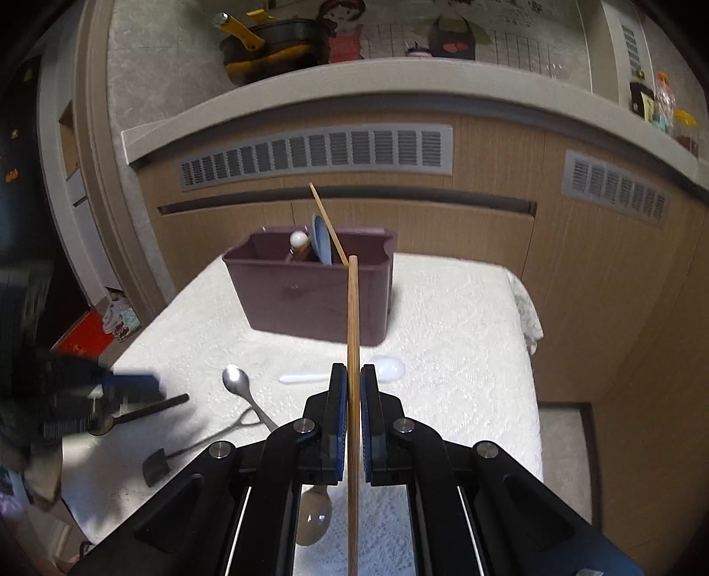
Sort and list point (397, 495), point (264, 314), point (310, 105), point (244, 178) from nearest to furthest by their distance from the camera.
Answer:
point (397, 495)
point (264, 314)
point (310, 105)
point (244, 178)

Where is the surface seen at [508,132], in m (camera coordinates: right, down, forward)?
(0.234, -0.253, 0.303)

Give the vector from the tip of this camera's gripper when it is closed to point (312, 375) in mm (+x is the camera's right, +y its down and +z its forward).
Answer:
(-44, 41, 146)

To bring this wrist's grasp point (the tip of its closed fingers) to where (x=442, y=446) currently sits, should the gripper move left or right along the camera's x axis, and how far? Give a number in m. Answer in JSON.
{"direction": "right", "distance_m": 0.025}

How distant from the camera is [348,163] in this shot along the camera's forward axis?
41.0cm

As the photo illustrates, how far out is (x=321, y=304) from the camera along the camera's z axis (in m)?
0.279

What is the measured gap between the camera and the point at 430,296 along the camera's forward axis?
1.210ft

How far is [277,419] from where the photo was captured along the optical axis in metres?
0.234

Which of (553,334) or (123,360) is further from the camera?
(553,334)

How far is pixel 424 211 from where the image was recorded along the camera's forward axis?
42.4 centimetres

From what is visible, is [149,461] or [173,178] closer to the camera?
[149,461]

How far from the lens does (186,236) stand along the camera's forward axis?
612 mm

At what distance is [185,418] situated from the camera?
0.230 meters

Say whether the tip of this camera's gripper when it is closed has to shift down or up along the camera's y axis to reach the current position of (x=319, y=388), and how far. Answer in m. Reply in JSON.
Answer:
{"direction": "down", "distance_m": 0.052}

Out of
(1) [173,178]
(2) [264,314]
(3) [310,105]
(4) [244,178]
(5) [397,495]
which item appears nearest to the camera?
(5) [397,495]

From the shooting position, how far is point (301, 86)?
0.323 metres

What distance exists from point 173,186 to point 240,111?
0.985 feet

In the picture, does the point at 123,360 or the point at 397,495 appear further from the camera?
the point at 123,360

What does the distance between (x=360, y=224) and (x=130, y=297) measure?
757 mm

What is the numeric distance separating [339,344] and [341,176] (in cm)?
28.5

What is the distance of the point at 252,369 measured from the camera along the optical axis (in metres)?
0.285

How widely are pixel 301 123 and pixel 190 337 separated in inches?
14.98

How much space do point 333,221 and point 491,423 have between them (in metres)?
0.411

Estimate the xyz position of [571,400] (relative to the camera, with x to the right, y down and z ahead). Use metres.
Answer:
(0.650, 0.297, 0.575)

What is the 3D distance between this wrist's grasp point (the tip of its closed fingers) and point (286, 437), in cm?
6.0

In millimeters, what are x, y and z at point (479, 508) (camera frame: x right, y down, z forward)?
(33, 55, 50)

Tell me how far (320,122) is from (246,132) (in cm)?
15.2
